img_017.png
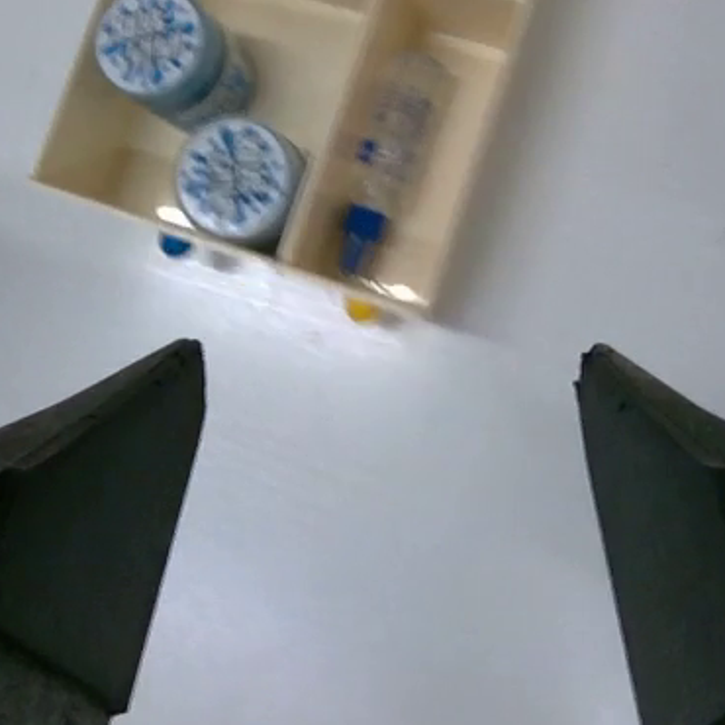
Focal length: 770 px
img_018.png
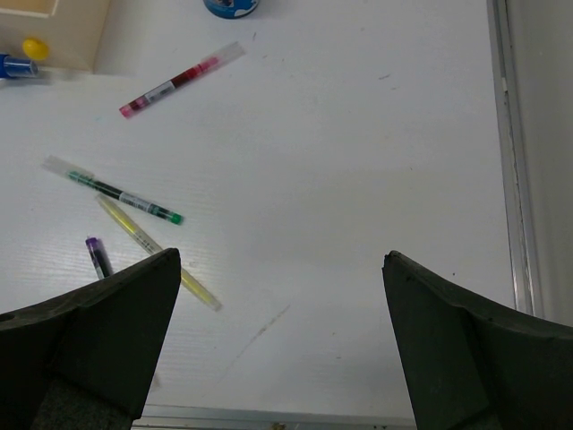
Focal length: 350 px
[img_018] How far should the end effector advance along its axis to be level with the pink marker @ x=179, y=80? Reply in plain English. Only counting the approach direction, the pink marker @ x=179, y=80 is forward of the fingertip plane by 25.4 cm.
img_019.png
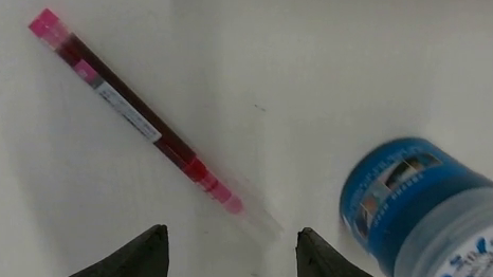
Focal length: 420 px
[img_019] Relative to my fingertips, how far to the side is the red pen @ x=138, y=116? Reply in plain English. The left-right offset of the red pen @ x=138, y=116 with respect to the end effector is 3.7 cm left.
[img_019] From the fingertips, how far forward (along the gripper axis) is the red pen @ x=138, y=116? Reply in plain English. Counting only the direction the gripper points, the red pen @ x=138, y=116 is ahead of the jaw tips by 4.3 cm.
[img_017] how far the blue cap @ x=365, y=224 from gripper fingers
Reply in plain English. Distance from the fingertips to the blue cap @ x=365, y=224: 27.9 cm.
